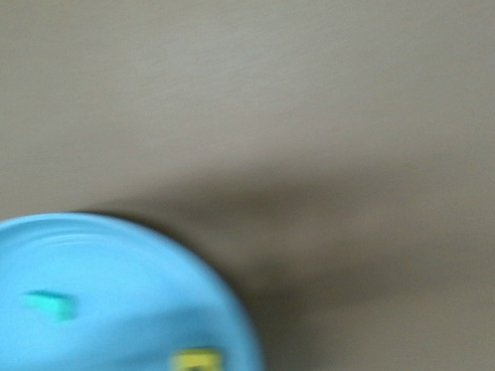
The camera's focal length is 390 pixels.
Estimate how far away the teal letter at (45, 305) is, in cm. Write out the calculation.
Physical size ≈ 3.0 cm
Endpoints: (25, 301), (74, 311)
Apparent size = √((74 − 25)² + (311 − 301)²) = 50 px
Depth = focal length × physical size ÷ apparent size = 390 × 3.0 ÷ 50 = 23.4 cm
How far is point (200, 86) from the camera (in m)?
0.197
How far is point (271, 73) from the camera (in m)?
0.194
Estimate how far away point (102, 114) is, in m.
0.202
